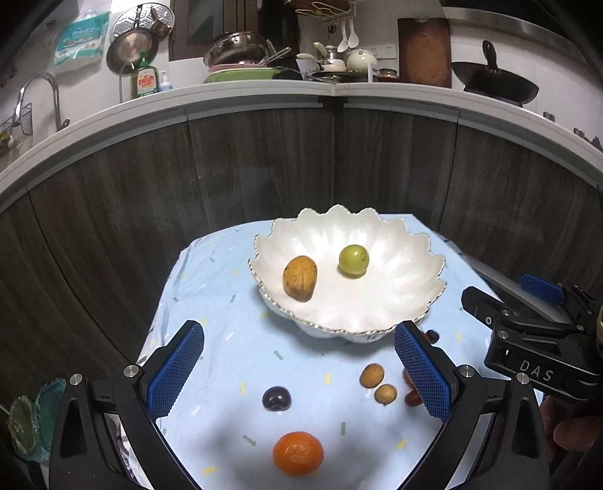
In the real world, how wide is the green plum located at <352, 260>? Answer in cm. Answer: about 4.8 centimetres
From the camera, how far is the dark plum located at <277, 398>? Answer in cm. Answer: about 19.8 centimetres
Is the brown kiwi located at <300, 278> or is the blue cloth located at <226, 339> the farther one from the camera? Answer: the brown kiwi
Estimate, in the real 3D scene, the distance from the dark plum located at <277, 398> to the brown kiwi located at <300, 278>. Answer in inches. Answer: about 6.6 inches
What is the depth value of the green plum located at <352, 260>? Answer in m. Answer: about 0.344 metres
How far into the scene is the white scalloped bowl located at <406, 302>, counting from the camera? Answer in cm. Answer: about 30.4 centimetres
